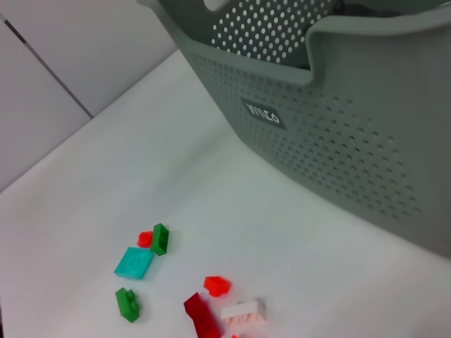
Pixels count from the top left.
the separate tiny red block @ (216, 285), width
In cm, please. Answer in a sentence. The real width of the separate tiny red block @ (216, 285) is roughly 2.1 centimetres.
the small green block @ (129, 309), width
In cm, please. Answer in a sentence. The real width of the small green block @ (129, 309) is roughly 1.5 centimetres.
Looking at this picture, how long is the small green block @ (129, 309)? In cm, please. Answer in a sentence. Measured end to end, the small green block @ (129, 309) is approximately 3.4 centimetres.
